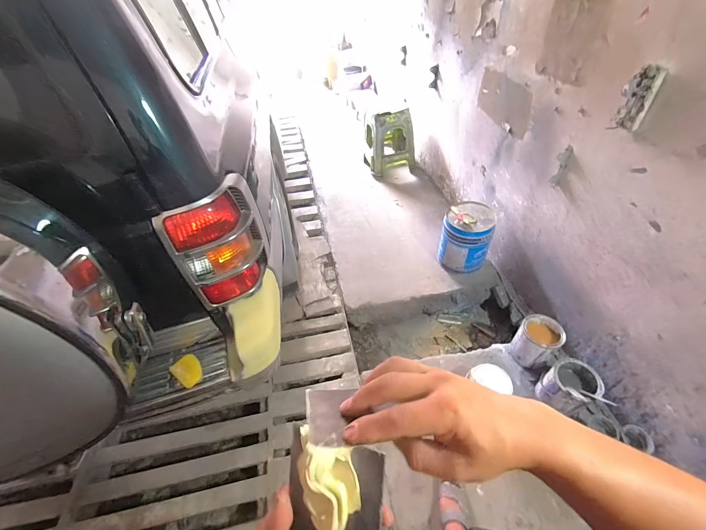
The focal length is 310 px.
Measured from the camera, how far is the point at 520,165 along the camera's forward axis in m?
1.552

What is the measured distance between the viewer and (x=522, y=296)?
1752mm

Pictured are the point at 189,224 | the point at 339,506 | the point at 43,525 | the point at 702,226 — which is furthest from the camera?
the point at 43,525

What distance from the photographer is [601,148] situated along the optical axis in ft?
3.627

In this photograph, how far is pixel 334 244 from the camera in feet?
7.276

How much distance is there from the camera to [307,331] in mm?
1800

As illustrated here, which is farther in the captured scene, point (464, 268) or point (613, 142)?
point (464, 268)

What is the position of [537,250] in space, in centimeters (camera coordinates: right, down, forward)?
(93.3, -7.4, 156.5)

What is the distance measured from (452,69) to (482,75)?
38.3 centimetres

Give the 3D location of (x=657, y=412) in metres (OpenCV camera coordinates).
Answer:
(1.110, 0.537, 1.124)

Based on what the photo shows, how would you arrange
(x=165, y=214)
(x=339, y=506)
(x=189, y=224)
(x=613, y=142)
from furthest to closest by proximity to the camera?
(x=613, y=142) > (x=189, y=224) > (x=165, y=214) > (x=339, y=506)

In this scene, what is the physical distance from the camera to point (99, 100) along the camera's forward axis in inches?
20.90

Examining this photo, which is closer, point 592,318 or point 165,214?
point 165,214

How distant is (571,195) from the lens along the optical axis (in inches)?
50.59

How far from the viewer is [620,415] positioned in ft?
4.147

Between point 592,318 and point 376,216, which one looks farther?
point 376,216

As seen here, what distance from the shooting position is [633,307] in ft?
3.679

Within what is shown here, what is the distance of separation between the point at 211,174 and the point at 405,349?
147.6 cm

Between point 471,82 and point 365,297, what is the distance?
141.6cm

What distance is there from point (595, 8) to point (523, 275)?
115.2 cm

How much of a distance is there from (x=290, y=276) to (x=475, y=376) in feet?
3.098

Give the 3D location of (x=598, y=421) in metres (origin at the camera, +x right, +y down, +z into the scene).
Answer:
(0.968, 0.618, 1.218)

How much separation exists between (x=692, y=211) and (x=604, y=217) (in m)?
0.277
